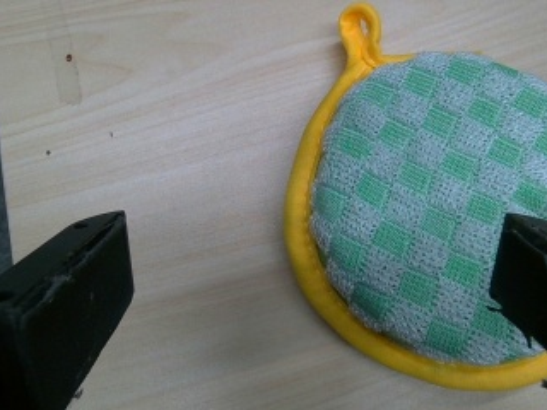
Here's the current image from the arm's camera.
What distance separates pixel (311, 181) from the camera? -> 13.5cm
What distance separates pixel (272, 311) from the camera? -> 14.4cm
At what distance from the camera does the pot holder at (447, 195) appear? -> 12.3cm
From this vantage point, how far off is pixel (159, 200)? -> 15.5cm
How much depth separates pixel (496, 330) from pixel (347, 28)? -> 4.4cm
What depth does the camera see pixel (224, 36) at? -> 17.1cm
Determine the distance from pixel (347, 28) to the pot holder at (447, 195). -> 8.6cm
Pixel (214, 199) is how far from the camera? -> 15.4cm
